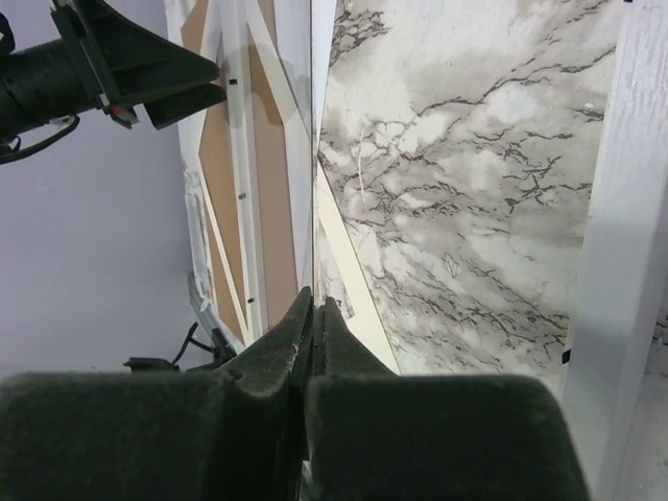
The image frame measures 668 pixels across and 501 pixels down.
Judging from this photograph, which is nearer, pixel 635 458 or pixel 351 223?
pixel 635 458

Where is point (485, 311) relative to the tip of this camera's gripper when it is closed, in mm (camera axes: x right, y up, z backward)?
(69, -5, -23)

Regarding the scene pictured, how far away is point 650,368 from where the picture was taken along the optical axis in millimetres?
121

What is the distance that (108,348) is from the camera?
31.18 inches

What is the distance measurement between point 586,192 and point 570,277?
0.03m

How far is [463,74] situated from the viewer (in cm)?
16.1

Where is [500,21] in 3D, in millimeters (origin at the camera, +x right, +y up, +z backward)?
(58, 83, -144)

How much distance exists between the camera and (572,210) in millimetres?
133

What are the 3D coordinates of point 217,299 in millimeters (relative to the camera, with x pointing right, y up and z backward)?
(-180, -68, -614)

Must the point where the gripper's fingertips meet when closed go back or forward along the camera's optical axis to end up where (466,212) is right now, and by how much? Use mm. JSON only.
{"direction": "forward", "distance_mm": 24}

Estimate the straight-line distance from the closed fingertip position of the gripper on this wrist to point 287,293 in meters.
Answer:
0.22

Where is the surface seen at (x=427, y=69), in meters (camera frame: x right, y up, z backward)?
(0.039, 0.080, -0.178)

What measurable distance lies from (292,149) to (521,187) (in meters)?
0.19

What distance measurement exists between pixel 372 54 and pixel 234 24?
18.6 centimetres

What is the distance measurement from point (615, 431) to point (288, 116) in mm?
264

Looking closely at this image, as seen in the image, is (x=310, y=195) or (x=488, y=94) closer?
(x=488, y=94)

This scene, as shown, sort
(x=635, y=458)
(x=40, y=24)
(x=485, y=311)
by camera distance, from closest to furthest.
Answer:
(x=635, y=458) → (x=485, y=311) → (x=40, y=24)

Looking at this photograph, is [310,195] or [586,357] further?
[310,195]

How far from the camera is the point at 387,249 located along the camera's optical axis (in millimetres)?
225

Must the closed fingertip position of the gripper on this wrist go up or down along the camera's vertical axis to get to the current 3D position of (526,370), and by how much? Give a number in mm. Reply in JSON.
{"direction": "down", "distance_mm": 26}

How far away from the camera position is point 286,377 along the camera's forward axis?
0.08m

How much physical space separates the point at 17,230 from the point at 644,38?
0.80 m

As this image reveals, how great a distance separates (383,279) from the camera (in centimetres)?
23.4

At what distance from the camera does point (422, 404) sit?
0.110 ft

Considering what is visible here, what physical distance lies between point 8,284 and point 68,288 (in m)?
0.08

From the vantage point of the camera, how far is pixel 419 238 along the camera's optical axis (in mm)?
202

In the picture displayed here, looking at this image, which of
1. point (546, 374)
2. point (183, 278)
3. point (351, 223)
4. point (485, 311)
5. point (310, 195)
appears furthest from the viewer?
point (183, 278)
